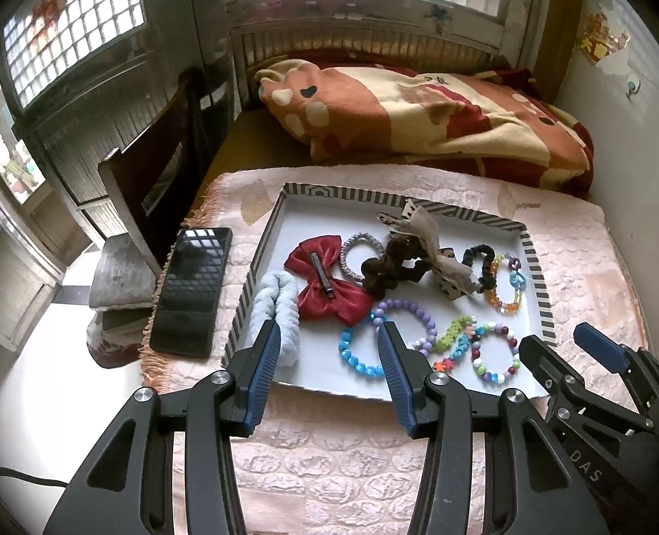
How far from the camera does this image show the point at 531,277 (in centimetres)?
26.0

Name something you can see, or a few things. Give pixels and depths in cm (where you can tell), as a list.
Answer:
- blue bead bracelet [354, 360]
- grey elastic ring [361, 254]
- pale blue fluffy scrunchie [275, 310]: 21.7 cm
- red satin bow clip [326, 285]: 24.6 cm
- black smartphone [191, 292]: 26.0 cm

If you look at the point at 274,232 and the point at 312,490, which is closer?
the point at 312,490

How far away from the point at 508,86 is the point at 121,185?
2.602ft

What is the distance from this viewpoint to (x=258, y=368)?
0.286 feet

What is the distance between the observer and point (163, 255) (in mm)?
405

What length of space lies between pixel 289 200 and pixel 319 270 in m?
0.114

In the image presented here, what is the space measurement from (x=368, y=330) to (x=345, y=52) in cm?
54.8

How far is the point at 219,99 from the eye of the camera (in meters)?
0.563

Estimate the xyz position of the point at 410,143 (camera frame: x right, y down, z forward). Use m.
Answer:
(0.113, -0.172, 0.328)

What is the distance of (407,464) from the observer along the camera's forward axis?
181mm

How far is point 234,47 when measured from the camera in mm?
407

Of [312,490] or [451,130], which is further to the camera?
[451,130]

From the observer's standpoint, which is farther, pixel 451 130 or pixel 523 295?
pixel 451 130

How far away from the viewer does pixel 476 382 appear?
0.217 metres

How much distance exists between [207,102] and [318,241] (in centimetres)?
55.2

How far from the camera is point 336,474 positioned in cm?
17.8

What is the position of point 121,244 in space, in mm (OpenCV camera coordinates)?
(-634, -69, 627)
